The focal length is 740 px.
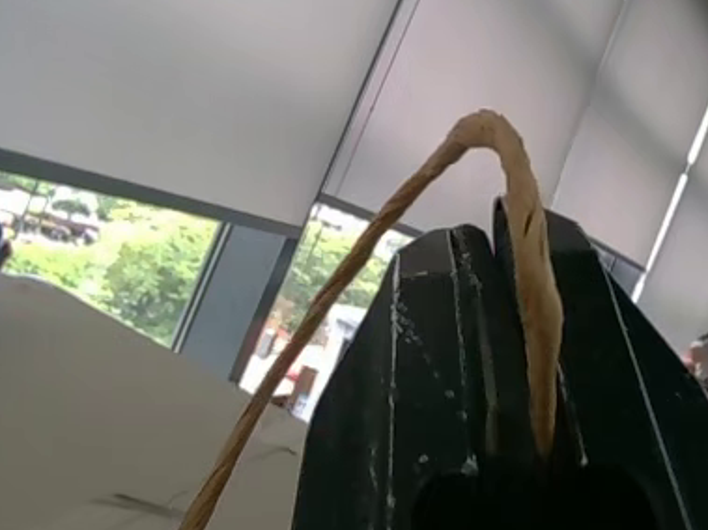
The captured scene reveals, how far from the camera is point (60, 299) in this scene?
93.8 centimetres

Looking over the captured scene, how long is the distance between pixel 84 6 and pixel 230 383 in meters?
0.492

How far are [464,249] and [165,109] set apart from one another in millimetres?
1049

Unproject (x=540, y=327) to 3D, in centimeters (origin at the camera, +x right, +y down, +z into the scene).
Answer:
(1.7, 0.6, 6.5)

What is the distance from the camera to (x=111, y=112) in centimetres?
100.0

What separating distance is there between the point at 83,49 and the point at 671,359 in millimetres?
976

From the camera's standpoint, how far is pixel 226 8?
1065mm

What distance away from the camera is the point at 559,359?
64 mm

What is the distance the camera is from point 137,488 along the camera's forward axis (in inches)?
20.76

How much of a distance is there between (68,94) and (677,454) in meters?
0.988

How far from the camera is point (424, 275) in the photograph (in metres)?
0.075

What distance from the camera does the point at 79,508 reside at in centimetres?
47.8

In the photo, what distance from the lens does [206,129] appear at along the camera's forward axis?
3.726 ft

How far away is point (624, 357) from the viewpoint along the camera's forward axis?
2.55 inches

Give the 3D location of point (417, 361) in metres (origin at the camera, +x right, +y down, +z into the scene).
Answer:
(0.006, 0.008, 0.065)

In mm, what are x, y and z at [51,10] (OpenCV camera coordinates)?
(-358, -303, 872)
